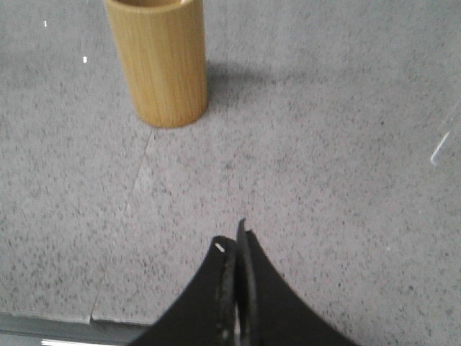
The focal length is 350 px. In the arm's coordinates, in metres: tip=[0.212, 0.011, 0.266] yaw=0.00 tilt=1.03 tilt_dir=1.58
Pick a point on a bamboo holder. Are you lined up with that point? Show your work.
Bamboo holder: pixel (159, 34)
Going straight down, the gripper lands: below the image
Gap right in the image ≈ -0.057 m
Gap up in the image ≈ 0.207 m
Image right, in the arm's axes = (cos(yaw), sin(yaw)) = (cos(0.00), sin(0.00)) = (1.000, 0.000)
Image up, in the arm's axes = (-sin(yaw), cos(yaw)) = (0.000, 1.000)
Move = gap right × image right + gap up × image up = -0.057 × (1.000, 0.000) + 0.207 × (0.000, 1.000) = (-0.057, 0.207) m
New position = tip + move = (0.212, 0.011) + (-0.057, 0.207) = (0.155, 0.218) m
Distance to move = √((-0.057)² + 0.207²) = 0.215 m
Lined up (within 0.02 m)? 0.215 ≥ 0.02, so no
